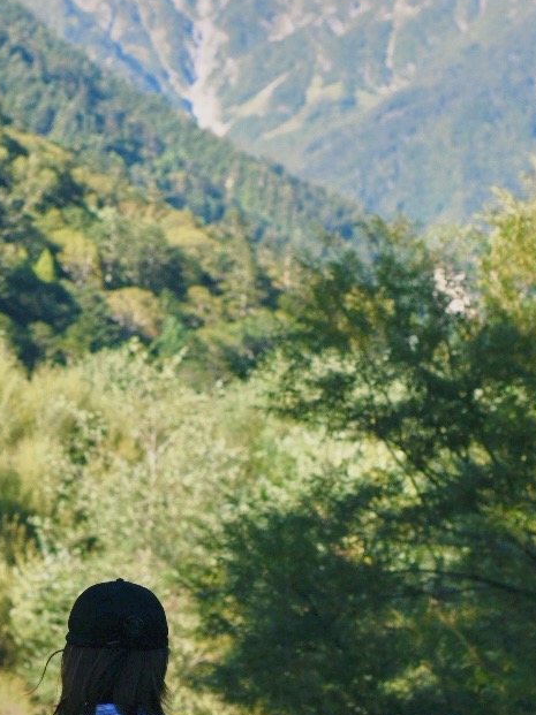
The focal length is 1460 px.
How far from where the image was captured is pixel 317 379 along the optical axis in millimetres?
16269

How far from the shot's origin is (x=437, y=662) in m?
14.3

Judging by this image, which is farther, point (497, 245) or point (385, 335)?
point (497, 245)

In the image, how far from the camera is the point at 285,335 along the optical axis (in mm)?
16786

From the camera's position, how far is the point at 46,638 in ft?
98.4

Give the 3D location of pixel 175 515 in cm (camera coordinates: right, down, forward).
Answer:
(-187, 318, 2978)

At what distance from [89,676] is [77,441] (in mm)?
34747

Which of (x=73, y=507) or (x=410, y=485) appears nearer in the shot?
(x=410, y=485)

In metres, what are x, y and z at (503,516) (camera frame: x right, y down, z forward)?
(2.31, 1.56, 14.88)

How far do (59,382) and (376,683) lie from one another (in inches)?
1143

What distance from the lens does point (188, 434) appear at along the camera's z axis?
3313 cm

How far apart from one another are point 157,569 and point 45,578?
2.89 metres

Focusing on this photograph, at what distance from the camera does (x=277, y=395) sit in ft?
54.7

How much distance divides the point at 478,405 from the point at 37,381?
29.3 m

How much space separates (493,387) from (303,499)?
2636 mm

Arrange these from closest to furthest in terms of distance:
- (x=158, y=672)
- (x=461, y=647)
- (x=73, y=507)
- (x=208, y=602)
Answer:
(x=158, y=672), (x=461, y=647), (x=208, y=602), (x=73, y=507)

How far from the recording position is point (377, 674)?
49.0 ft

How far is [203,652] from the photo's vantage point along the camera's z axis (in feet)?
64.7

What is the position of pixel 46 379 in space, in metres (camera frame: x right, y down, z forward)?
(-6.66, 0.67, 43.82)

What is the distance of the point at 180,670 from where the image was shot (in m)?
22.3

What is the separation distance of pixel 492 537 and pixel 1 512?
75.0 ft

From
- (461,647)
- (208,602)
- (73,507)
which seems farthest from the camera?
(73,507)

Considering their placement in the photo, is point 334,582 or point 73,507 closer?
point 334,582
